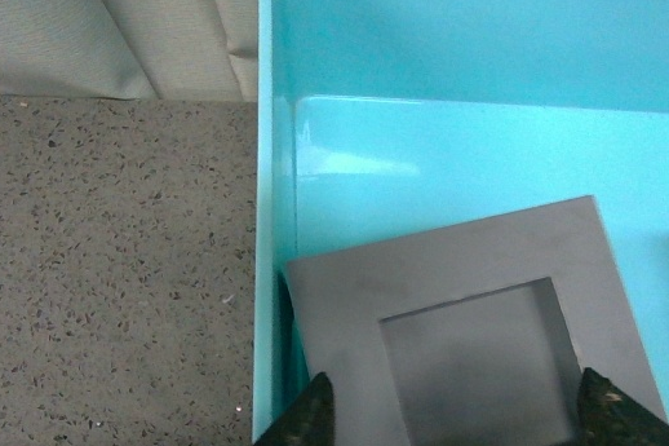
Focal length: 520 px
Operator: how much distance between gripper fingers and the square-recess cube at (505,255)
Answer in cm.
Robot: 7
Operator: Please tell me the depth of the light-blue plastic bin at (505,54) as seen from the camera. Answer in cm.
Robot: 25
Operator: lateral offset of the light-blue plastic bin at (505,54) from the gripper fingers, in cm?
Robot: right by 4
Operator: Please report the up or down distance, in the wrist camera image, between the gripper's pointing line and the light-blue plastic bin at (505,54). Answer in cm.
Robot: up by 4
